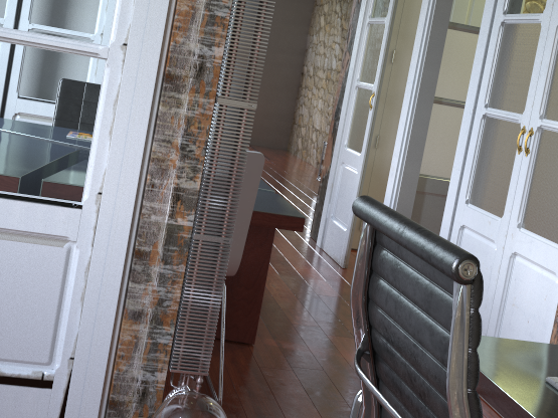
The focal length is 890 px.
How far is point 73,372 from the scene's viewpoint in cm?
259

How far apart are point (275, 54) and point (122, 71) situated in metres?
10.00

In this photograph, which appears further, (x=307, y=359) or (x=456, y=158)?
(x=456, y=158)

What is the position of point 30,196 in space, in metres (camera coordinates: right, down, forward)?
(-0.70, -0.04, 2.49)

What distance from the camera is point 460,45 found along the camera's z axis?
16.6ft

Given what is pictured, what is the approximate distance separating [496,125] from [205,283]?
1929mm

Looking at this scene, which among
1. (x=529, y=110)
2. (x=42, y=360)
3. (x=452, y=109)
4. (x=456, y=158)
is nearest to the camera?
(x=42, y=360)

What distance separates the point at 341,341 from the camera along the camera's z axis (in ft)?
13.9

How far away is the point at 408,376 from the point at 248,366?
2.26 m

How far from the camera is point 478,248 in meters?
4.02

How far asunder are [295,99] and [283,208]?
9.10m

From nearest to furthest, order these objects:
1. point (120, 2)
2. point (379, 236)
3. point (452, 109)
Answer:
point (379, 236), point (120, 2), point (452, 109)

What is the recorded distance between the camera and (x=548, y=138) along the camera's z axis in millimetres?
3555

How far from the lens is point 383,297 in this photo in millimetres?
1508

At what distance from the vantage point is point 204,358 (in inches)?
104

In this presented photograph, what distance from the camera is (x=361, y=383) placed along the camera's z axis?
1648mm

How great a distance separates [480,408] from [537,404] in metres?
0.40

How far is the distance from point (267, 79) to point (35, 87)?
395 inches

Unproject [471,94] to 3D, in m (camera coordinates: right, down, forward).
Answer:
(0.91, -0.54, 4.21)

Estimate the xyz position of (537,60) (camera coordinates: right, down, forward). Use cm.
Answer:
(107, -61, 367)

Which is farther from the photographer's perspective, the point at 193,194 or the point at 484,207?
the point at 484,207

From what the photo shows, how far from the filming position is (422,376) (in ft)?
4.55

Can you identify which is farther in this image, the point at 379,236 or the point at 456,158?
the point at 456,158
